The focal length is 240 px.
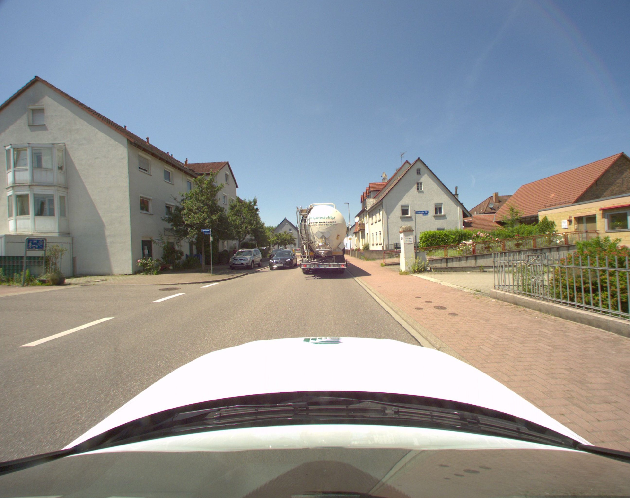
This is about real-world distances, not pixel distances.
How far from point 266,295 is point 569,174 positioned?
38.0 m

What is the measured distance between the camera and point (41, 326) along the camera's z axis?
5088 millimetres

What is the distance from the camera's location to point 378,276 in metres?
11.9

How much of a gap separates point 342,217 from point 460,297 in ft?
22.6

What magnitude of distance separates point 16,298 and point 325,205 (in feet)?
39.7

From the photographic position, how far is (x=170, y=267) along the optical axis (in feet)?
54.0

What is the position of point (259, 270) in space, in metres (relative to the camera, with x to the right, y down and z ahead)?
(-4.77, 1.81, 18.82)

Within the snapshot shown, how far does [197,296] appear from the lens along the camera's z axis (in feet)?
26.3

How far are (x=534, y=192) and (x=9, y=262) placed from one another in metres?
47.7

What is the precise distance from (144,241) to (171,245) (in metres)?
1.59

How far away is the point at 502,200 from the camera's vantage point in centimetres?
4157

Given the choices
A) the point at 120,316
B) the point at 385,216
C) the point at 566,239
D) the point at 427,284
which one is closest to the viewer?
the point at 120,316

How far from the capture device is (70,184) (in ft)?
47.8

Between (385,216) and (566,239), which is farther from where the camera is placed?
(385,216)

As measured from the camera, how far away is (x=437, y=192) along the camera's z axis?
2733cm

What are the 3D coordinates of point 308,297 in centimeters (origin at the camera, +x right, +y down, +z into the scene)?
(-34, 154, 739)

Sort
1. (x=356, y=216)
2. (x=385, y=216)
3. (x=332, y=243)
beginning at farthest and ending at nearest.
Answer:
(x=356, y=216)
(x=385, y=216)
(x=332, y=243)

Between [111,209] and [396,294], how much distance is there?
17224 millimetres

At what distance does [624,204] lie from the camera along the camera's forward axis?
14.5m

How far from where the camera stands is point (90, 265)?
572 inches

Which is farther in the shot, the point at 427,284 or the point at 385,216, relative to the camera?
the point at 385,216

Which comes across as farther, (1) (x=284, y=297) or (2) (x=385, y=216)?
(2) (x=385, y=216)

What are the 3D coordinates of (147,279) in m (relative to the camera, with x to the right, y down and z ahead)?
(-9.06, 1.67, 12.45)
